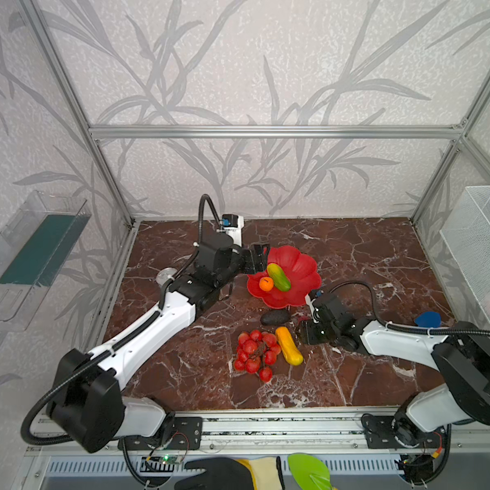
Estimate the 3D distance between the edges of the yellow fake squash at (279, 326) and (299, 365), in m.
0.122
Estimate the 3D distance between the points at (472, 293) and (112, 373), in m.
0.858
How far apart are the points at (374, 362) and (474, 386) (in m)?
0.455
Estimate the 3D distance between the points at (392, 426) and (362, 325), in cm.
31.2
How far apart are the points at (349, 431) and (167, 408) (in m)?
0.465
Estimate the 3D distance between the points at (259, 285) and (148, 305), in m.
0.373
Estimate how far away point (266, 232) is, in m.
1.197
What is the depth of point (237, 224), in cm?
70.9
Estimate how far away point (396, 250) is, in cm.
114.8
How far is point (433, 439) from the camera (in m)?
0.743
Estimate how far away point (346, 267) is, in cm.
109.1
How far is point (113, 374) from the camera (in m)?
0.417
